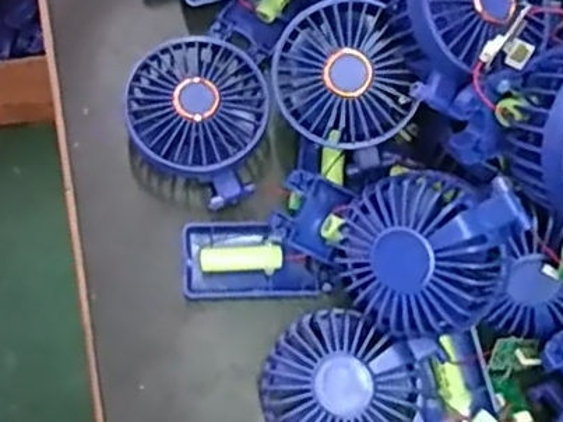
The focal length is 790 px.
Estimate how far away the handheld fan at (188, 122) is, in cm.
48.5
